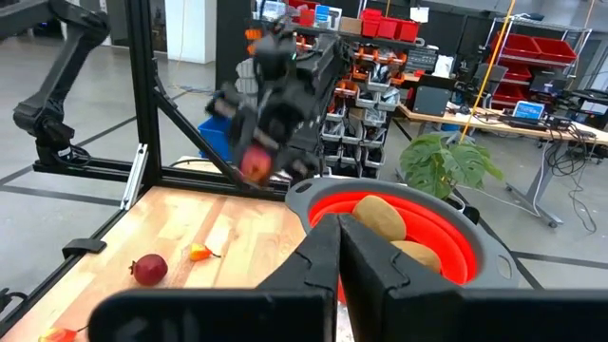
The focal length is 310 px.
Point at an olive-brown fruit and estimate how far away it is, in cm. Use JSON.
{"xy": [374, 213], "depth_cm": 37.6}
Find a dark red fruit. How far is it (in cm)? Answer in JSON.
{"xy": [148, 270], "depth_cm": 46.7}
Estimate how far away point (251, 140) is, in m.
0.424
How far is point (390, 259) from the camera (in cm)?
6.9
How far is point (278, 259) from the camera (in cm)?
57.3
